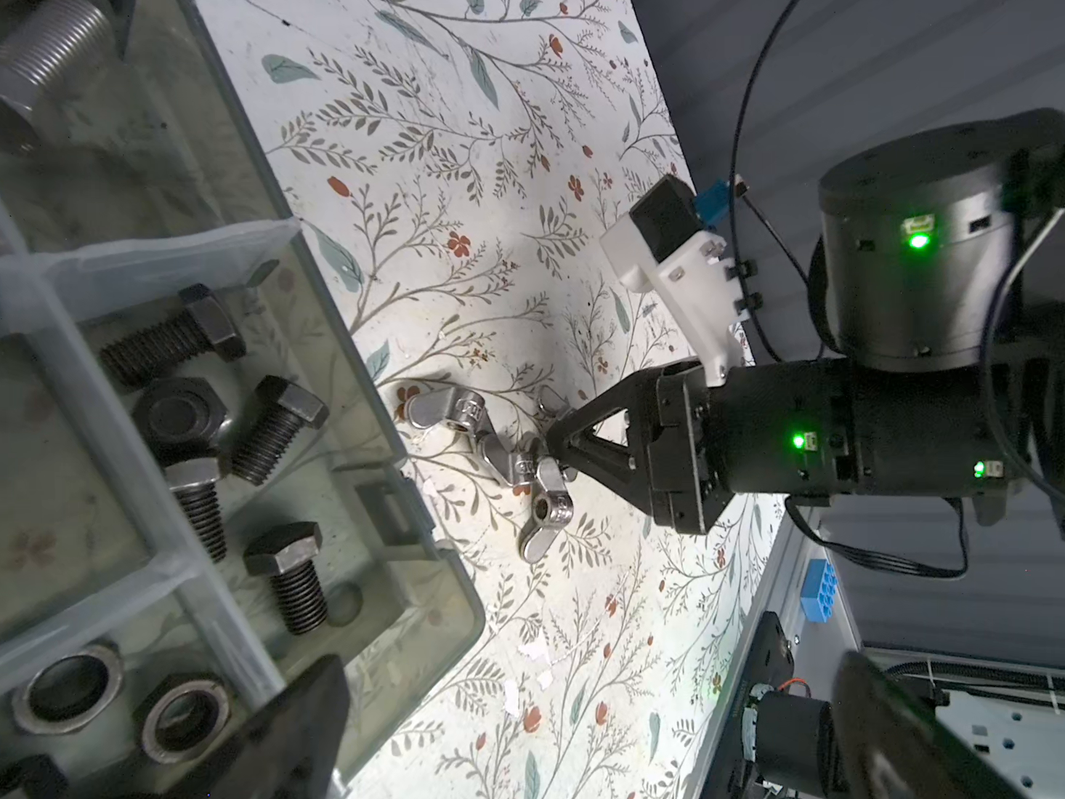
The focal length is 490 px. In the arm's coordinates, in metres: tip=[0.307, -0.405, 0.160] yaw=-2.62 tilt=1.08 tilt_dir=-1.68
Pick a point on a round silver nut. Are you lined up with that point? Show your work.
Round silver nut: pixel (68, 693)
Where the gripper would land, going straight down: (313, 639)
Gap right in the image ≈ -0.060 m
Gap up in the image ≈ -0.008 m
Image right, in the arm's axes = (cos(yaw), sin(yaw)) = (cos(-2.62), sin(-2.62)) = (-0.867, -0.498)
Image up, in the arm's axes = (-sin(yaw), cos(yaw)) = (0.498, -0.867)
Move = gap right · image right + gap up · image up = -0.060 · (-0.867, -0.498) + (-0.008) · (0.498, -0.867) = (0.048, 0.037) m
New position = tip + move = (0.307, -0.405) + (0.048, 0.037) = (0.355, -0.368) m
Distance to move = √(0.048² + 0.037²) = 0.061 m
Lined up (within 0.02 m)? 0.061 ≥ 0.02, so no
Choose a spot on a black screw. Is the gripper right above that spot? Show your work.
Black screw: pixel (141, 357)
Where the gripper would land, going straight down: (313, 639)
Gap right in the image ≈ -0.066 m
Gap up in the image ≈ 0.080 m
Image right, in the arm's axes = (cos(yaw), sin(yaw)) = (cos(-2.62), sin(-2.62)) = (-0.867, -0.498)
Image up, in the arm's axes = (-sin(yaw), cos(yaw)) = (0.498, -0.867)
Move = gap right · image right + gap up · image up = -0.066 · (-0.867, -0.498) + 0.080 · (0.498, -0.867) = (0.097, -0.036) m
New position = tip + move = (0.307, -0.405) + (0.097, -0.036) = (0.404, -0.441) m
Distance to move = √(0.097² + (-0.036)²) = 0.103 m
Lined up (within 0.02 m)? 0.103 ≥ 0.02, so no
